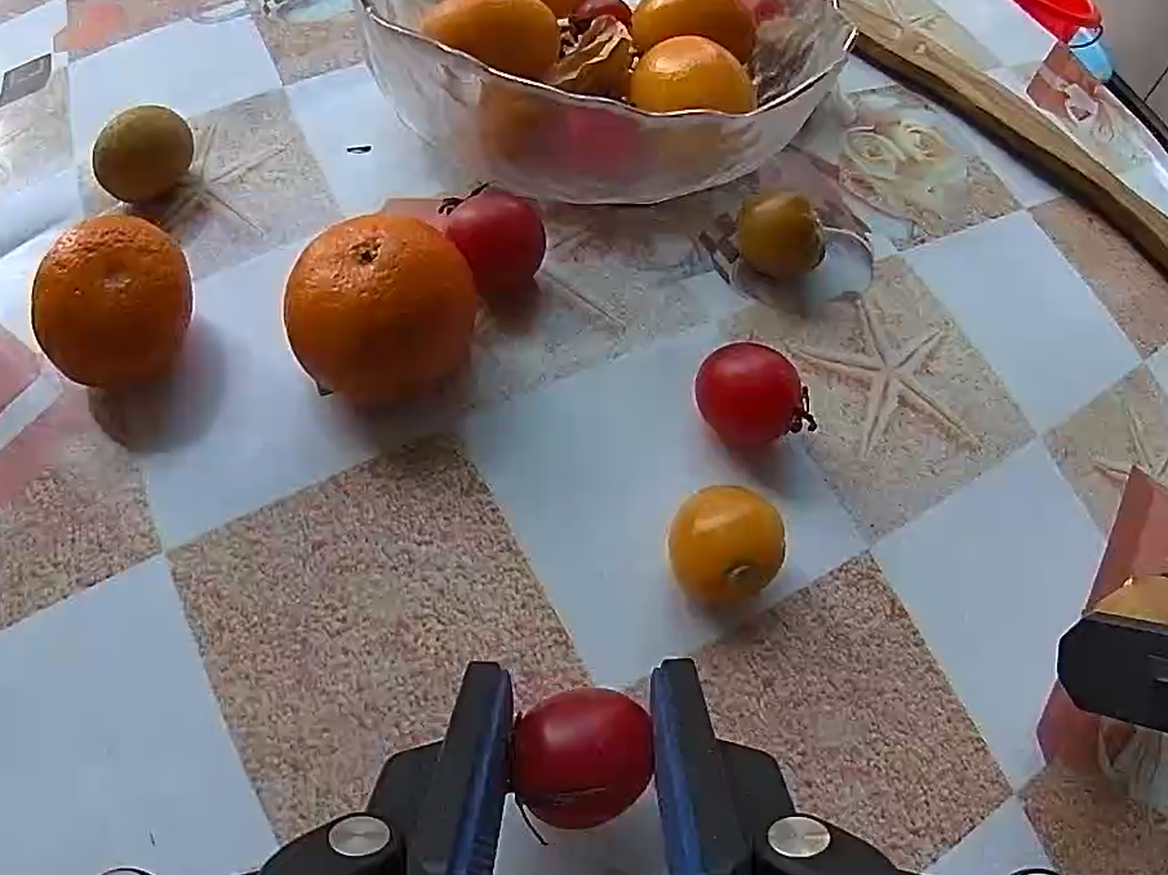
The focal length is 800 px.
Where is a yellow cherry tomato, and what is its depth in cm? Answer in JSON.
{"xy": [728, 532], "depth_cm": 14.1}
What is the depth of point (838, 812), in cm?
13.9
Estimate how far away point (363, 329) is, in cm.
13.9
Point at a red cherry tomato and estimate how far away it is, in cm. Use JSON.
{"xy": [577, 747], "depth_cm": 11.0}
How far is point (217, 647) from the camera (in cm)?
13.7
